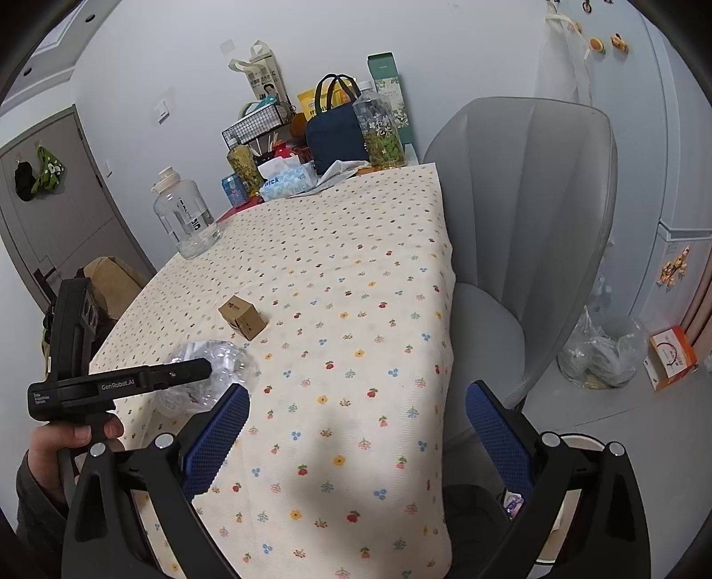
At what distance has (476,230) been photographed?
22.49 inches

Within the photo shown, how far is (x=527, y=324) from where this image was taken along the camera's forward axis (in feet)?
1.57

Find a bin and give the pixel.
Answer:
(574, 495)

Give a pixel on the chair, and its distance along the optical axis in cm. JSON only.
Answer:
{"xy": [525, 214], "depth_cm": 42.7}

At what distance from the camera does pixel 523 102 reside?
14.14 inches

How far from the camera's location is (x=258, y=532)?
0.12 meters

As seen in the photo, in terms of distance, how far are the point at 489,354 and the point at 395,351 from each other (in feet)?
1.23

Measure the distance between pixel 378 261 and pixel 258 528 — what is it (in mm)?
277

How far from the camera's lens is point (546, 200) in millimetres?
360

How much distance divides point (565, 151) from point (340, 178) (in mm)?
512

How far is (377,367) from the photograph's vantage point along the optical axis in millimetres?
201

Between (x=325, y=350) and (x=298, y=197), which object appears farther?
(x=298, y=197)

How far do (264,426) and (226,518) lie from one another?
8.2 centimetres

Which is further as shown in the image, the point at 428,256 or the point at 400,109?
the point at 400,109

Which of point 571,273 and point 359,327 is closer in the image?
point 359,327

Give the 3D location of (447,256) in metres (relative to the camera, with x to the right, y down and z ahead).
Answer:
(0.110, -0.059, 0.314)

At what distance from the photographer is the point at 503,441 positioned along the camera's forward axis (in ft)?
0.24

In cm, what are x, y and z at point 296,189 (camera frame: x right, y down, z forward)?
(-14.6, -28.4, 61.9)

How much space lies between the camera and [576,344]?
678 mm
